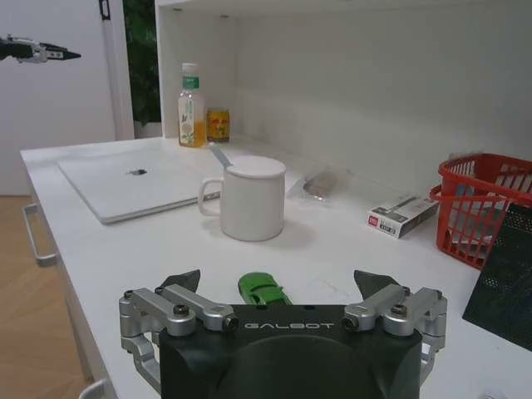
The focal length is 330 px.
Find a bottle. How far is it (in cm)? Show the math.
Pixel: (191, 103)
Edge pixels: (190, 63), (192, 147)
Size in pixels = sqrt((192 - 190)^2 + (147 - 63)^2) = 84 px
Actual size: about 20.3 cm
Distance from the camera = focal length * actual size / size in pixels = 330 * 20.3 / 84 = 79.8 cm
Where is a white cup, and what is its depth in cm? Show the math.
Pixel: (252, 199)
Edge pixels: (239, 239), (242, 156)
Size in pixels = sqrt((242 - 239)^2 + (239 - 156)^2) = 83 px
Actual size: about 11.6 cm
Distance from the camera = focal length * actual size / size in pixels = 330 * 11.6 / 83 = 46.1 cm
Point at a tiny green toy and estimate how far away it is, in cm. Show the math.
Pixel: (259, 288)
Edge pixels: (238, 288), (282, 288)
Size in pixels = 282 - 238 = 44 px
Actual size: about 4.4 cm
Distance from the camera = focal length * actual size / size in pixels = 330 * 4.4 / 44 = 33.0 cm
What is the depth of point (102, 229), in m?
0.444
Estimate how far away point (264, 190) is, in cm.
41.9
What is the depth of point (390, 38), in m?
0.602
